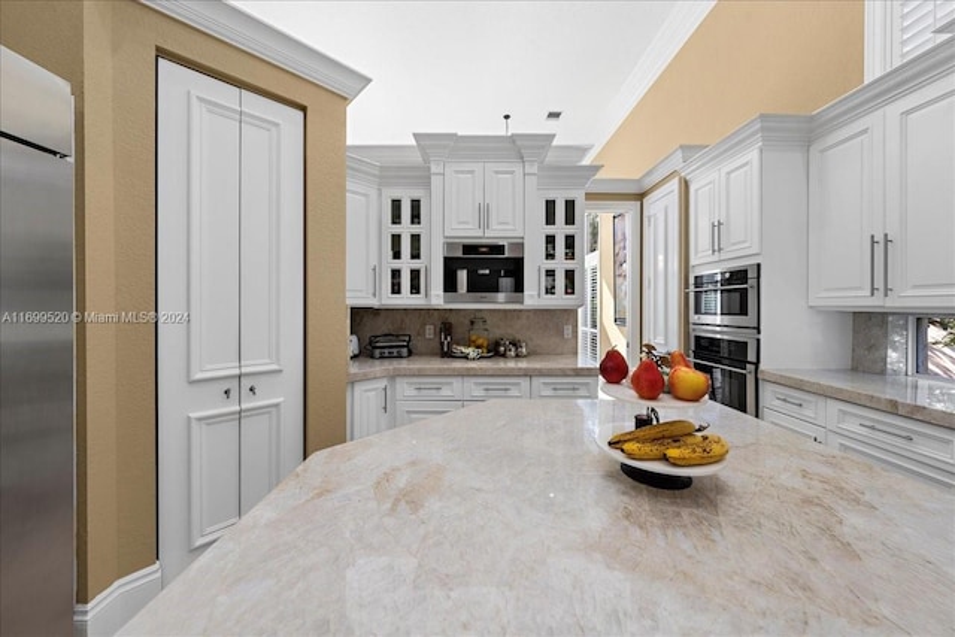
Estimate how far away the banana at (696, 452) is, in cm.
84.5
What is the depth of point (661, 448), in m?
0.89
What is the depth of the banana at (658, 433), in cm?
93.0
